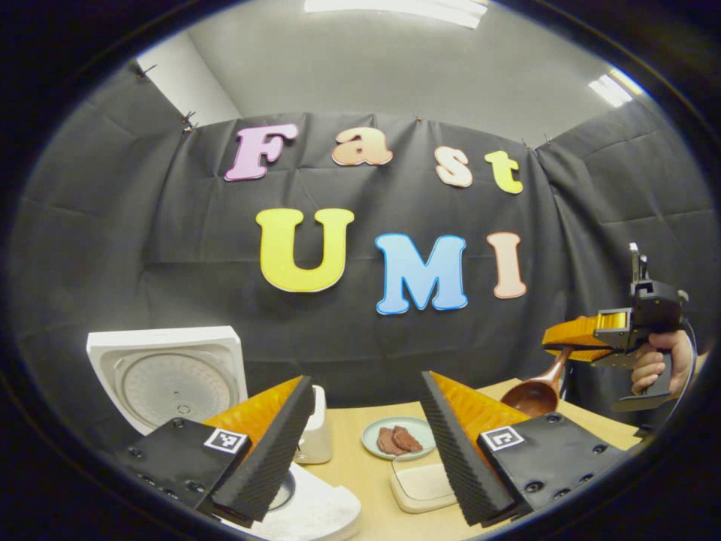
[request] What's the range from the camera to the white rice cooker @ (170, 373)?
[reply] 0.237 metres
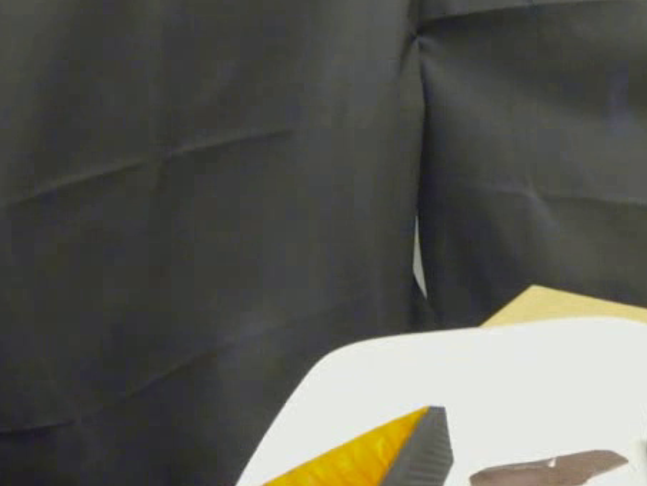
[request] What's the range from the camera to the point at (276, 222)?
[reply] 0.851 metres
